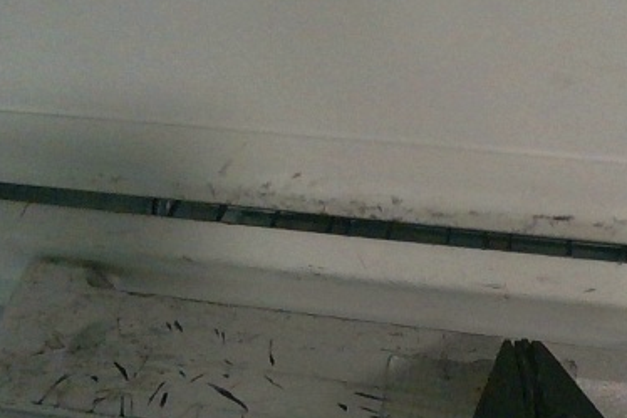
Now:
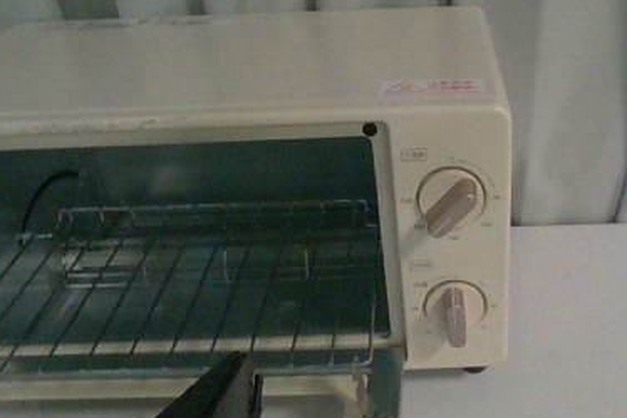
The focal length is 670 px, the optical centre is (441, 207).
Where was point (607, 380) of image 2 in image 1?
out of view
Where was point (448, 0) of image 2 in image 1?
out of view
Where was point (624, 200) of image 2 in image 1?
out of view
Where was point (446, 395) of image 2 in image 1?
out of view
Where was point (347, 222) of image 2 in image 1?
out of view
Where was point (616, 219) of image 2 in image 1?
out of view
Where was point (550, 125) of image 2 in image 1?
out of view
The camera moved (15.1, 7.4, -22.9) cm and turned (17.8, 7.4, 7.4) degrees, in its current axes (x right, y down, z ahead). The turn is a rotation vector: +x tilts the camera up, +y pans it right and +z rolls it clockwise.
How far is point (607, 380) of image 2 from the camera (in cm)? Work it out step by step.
In image 1: out of view, so can't triangulate
Estimated depth ≈ 43.0 cm
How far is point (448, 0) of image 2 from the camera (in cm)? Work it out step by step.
In image 1: out of view, so can't triangulate
Estimated depth ≈ 50.0 cm
